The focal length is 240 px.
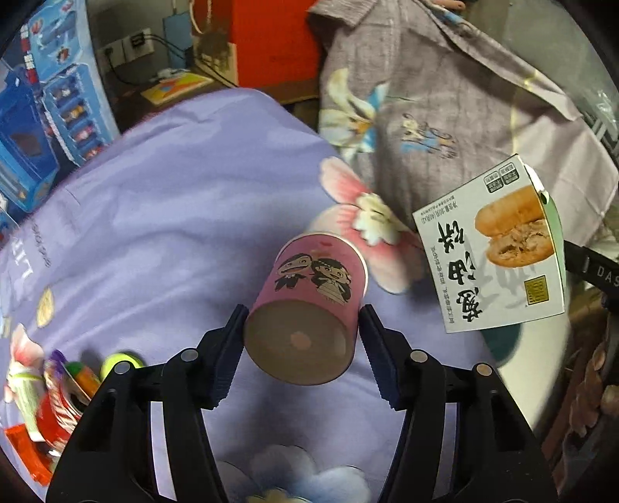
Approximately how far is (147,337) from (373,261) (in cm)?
23.5

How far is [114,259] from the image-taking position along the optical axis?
20.1cm

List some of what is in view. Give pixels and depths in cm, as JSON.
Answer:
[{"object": "bed", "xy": [174, 194], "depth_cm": 24.5}]

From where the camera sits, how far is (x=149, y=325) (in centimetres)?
18.5

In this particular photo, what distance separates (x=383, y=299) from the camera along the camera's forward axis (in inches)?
8.53

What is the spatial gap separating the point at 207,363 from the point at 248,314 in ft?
0.106

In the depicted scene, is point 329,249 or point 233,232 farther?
point 233,232

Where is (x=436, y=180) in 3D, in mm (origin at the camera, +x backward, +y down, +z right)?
(-364, -127, 240)

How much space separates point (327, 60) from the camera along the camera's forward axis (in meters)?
0.342

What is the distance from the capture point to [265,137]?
0.276 m

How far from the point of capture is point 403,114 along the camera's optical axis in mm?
414

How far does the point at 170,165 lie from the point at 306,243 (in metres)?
0.230

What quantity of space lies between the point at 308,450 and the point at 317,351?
0.130m

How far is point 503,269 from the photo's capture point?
0.342 feet

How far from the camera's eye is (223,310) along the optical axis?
201mm

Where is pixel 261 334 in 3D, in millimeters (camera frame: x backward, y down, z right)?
(-102, 38, -18)

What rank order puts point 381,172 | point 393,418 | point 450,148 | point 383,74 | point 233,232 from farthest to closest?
point 381,172 > point 450,148 > point 383,74 > point 233,232 > point 393,418
